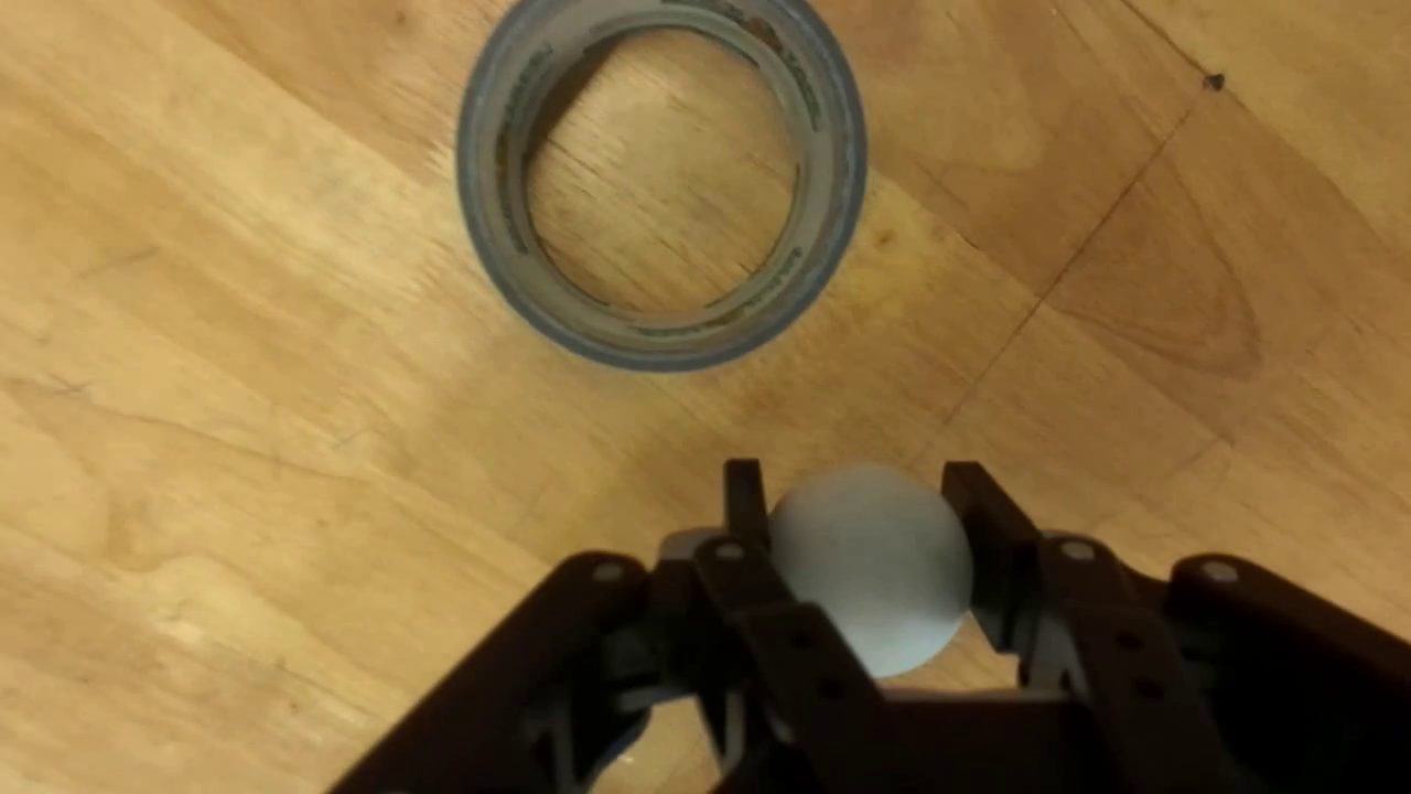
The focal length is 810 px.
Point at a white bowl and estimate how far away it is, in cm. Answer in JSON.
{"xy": [872, 572], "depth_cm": 14.1}
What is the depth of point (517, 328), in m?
0.233
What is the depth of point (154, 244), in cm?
22.1
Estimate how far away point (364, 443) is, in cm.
23.8
